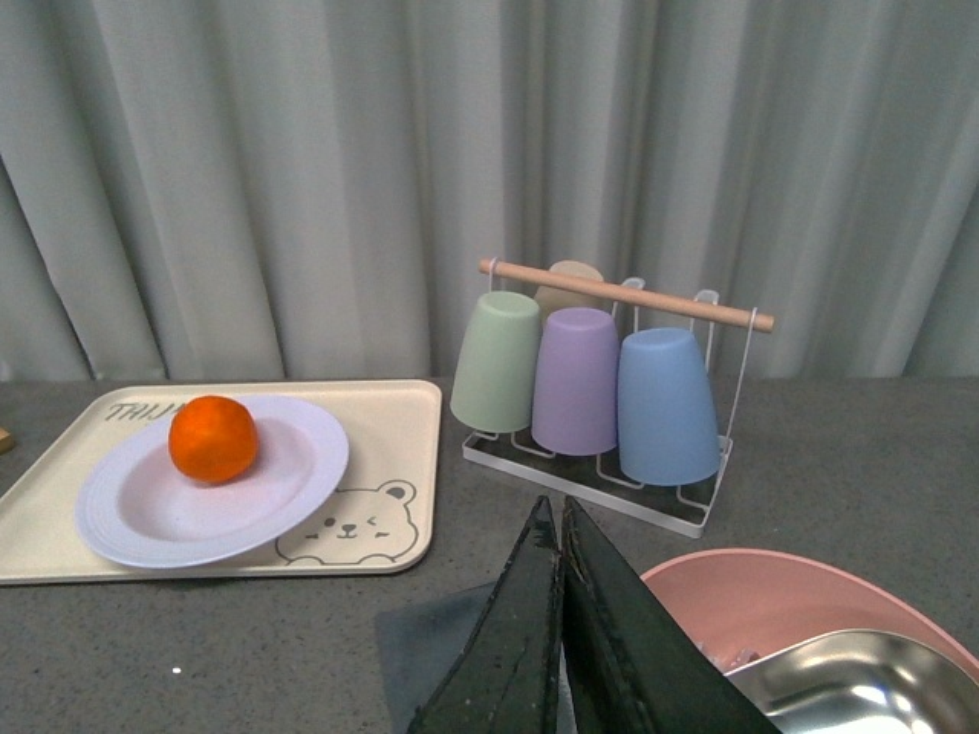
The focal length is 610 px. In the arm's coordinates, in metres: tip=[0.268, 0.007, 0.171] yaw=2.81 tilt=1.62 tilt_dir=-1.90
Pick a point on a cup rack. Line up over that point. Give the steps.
Cup rack: pixel (624, 291)
Spot straight below the gripper: below the picture
Gap right in the picture ≈ 0.101 m
Gap up in the picture ≈ 0.416 m
Picture right, in the arm's axes = (cos(yaw), sin(yaw)) = (cos(2.81), sin(2.81)) = (-0.946, 0.326)
Picture up, in the arm's axes = (-sin(yaw), cos(yaw)) = (-0.326, -0.946)
Move = gap right × picture right + gap up × picture up = 0.101 × (-0.946, 0.326) + 0.416 × (-0.326, -0.946) = (-0.231, -0.361) m
Target = tip + move = (0.268, 0.007) + (-0.231, -0.361) = (0.037, -0.354) m
Length of the move = √((-0.231)² + (-0.361)²) = 0.429 m
Lined up before moving (within 0.02 m)? 0.429 ≥ 0.02, so no
